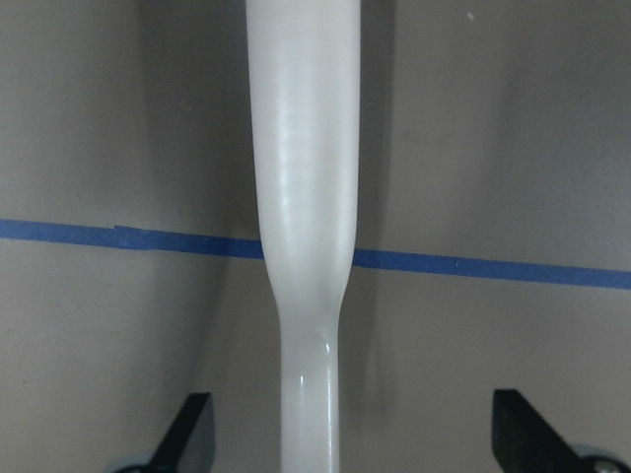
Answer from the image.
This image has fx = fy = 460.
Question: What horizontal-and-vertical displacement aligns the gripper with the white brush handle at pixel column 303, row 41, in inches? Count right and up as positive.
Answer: [-0.7, 4.8]

